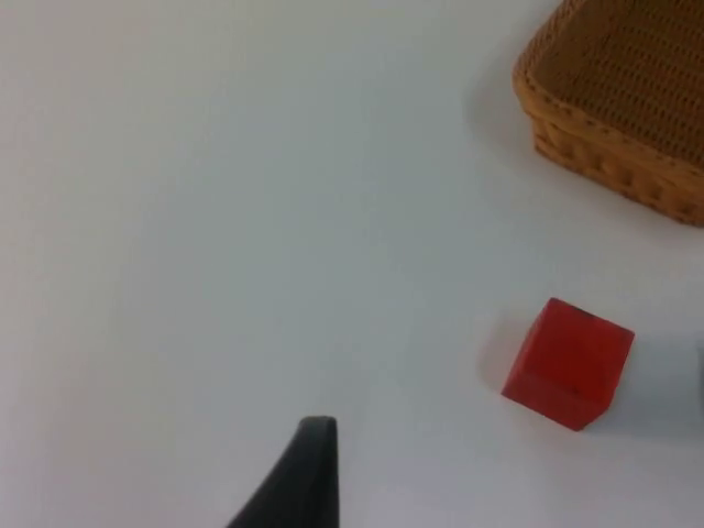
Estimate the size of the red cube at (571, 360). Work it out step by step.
Real span: about 6.4 cm
Edge pixels: (548, 416), (591, 315)
Span in pixels = sqrt((591 - 548)^2 + (416 - 315)^2) = 110 px
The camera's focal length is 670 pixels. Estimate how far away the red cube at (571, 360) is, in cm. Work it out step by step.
Distance = focal length * real span / span in pixels = 670 * 6.4 / 110 = 39.0 cm
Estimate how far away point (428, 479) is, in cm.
38.0
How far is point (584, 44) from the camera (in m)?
0.505
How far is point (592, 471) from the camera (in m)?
0.384
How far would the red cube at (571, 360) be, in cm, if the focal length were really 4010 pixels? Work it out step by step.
Distance = focal length * real span / span in pixels = 4010 * 6.4 / 110 = 233.3 cm
